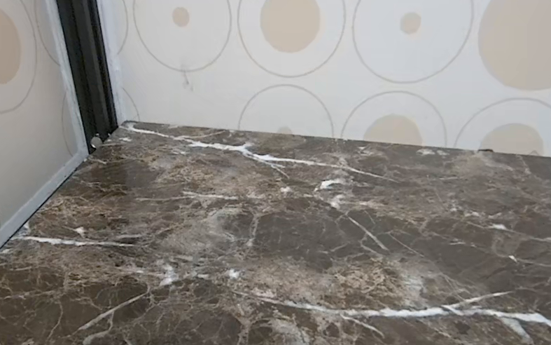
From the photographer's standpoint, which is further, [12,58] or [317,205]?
[12,58]

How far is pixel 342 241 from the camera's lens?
33.7 cm

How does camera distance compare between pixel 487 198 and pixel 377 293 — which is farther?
pixel 487 198

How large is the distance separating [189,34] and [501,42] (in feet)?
0.961

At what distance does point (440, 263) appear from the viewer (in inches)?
12.65

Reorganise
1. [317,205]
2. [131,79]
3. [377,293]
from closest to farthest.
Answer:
[377,293] < [317,205] < [131,79]

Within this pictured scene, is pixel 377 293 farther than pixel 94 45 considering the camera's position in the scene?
No

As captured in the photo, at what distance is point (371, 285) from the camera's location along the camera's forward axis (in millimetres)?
302

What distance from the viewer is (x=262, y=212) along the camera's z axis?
0.364 metres

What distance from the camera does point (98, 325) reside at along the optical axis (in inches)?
10.41

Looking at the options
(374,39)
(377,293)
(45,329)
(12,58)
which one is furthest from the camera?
(374,39)

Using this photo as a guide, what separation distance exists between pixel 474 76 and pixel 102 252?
36.5 cm

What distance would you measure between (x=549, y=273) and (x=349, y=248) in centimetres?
12.4

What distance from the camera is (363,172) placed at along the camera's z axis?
16.33 inches

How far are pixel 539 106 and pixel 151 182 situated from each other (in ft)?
1.195

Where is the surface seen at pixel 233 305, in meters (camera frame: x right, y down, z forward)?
(-0.027, 0.076, 0.283)

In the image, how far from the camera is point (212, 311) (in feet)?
0.913

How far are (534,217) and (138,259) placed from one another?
0.289 meters

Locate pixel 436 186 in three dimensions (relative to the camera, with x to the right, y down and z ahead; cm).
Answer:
(12.9, 1.2, 40.0)

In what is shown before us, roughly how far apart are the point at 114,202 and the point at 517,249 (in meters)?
0.296

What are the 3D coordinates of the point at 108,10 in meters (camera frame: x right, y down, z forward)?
(-0.177, -0.157, 0.486)

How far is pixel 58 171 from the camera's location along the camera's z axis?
0.488 metres

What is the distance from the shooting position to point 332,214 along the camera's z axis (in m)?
0.364
